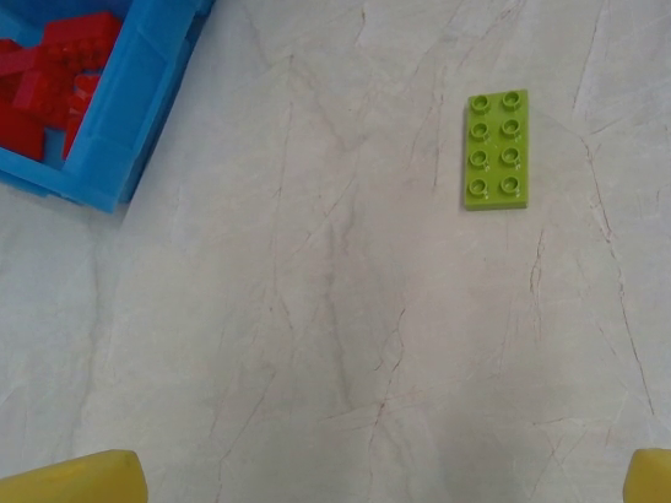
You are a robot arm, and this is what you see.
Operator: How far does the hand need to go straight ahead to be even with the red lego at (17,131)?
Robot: Counting only the direction the gripper points, the red lego at (17,131) is ahead of the jaw tips by 12.1 in.
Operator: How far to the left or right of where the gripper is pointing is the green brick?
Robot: The lateral offset of the green brick from the gripper fingertips is 2.4 in right.
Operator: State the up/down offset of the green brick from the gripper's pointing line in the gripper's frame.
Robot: In the gripper frame, the vertical correction needed to align with the green brick is 1.8 in up.
